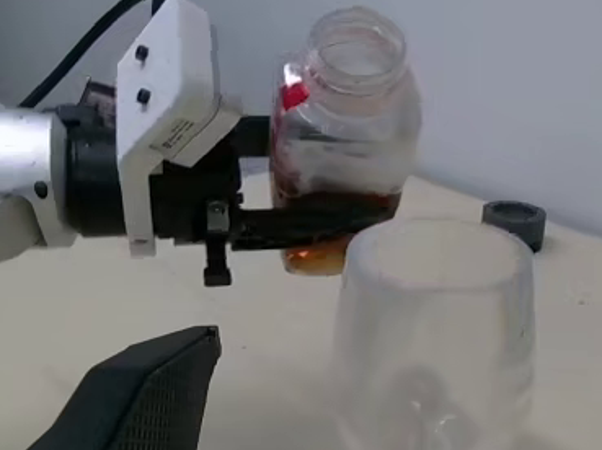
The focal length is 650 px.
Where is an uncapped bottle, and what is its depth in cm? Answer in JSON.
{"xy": [343, 141], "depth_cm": 25.7}
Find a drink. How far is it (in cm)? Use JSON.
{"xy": [318, 256], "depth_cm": 29.6}
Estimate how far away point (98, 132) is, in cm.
25.8
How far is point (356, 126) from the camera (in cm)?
25.4
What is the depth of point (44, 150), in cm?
24.6
